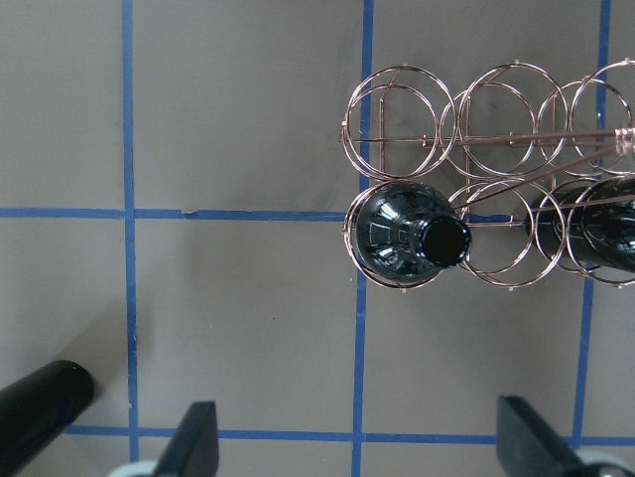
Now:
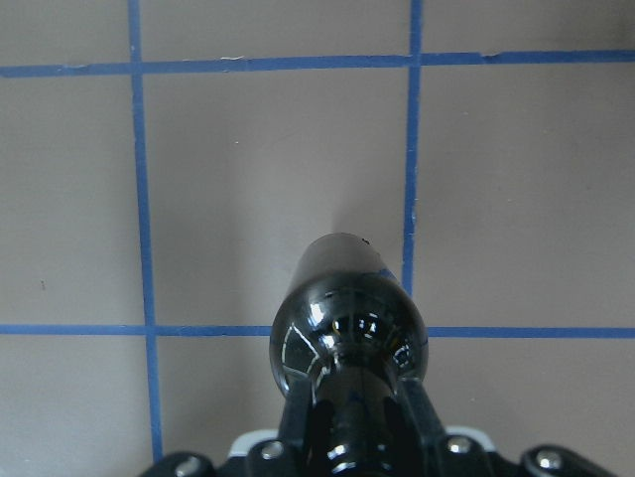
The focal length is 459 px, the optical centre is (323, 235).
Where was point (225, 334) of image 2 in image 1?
hidden
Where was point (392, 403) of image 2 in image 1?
on the gripper
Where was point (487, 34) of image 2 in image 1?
[192, 194]
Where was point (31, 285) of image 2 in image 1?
out of view
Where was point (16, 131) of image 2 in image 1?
out of view
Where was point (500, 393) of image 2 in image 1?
out of view
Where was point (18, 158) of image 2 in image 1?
out of view
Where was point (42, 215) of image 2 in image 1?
out of view
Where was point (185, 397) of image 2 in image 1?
out of view
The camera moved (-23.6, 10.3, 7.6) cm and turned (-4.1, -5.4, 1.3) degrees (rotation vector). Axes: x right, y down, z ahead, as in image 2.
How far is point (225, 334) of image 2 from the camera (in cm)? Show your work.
Same point in image 1: hidden, so can't triangulate
Depth by eye ≈ 45.7 cm
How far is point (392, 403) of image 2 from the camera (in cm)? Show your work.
Same point in image 1: it moves with the camera, so can't triangulate
Depth by eye ≈ 13.9 cm
